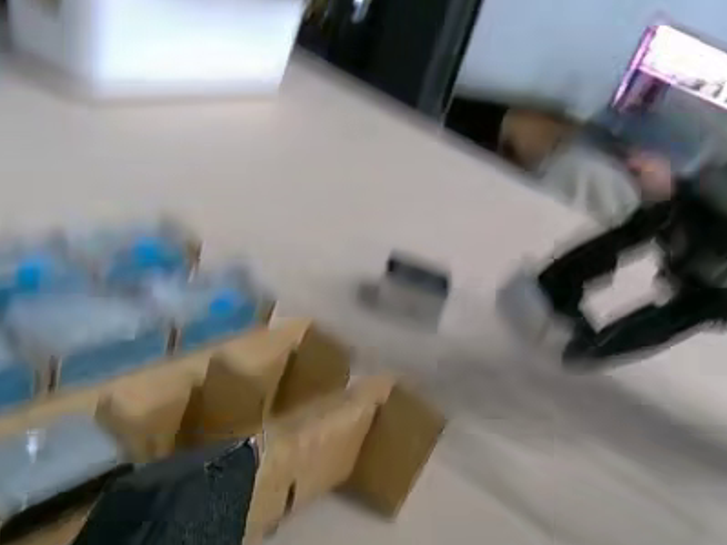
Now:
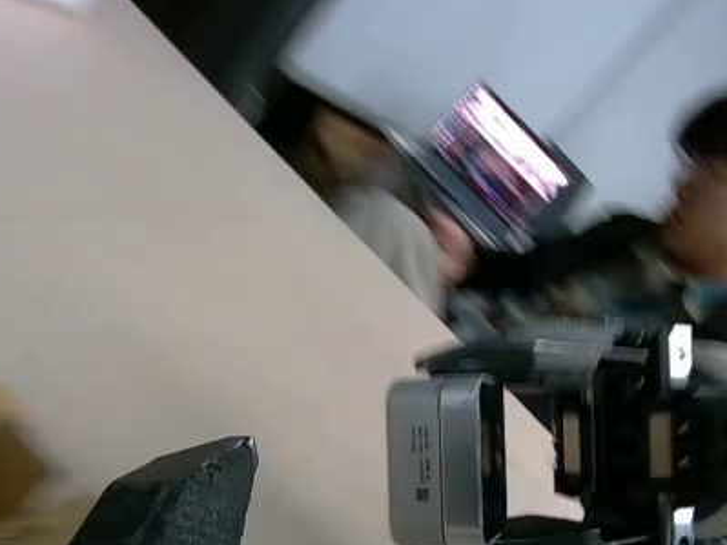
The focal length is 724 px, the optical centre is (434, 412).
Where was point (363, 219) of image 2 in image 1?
[559, 183]
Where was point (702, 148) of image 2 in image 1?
out of view
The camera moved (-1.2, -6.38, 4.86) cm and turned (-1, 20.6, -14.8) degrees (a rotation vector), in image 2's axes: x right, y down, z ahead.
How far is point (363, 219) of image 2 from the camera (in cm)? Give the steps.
Match in image 1: (559, 183)
Lens distortion: small
With the camera's turn undone = (559, 183) rotated by (1, -20.6, 14.8) degrees = (355, 177)
Shift in y = 177 - 219 = -42 px
Pixels from centre = 177 - 412 = -235 px
Depth = (focal length × move down - pixels from centre × move ahead) / shift = (724 × (-6.38) - (-235) × 4.86) / (-42) = (-4619.12 - (-1142.1)) / (-42) = -3477.02 / (-42) = 82.8 cm
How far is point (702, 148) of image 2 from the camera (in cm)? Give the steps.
Match in image 1: out of view, so can't triangulate
Estimated depth ≈ 97.2 cm
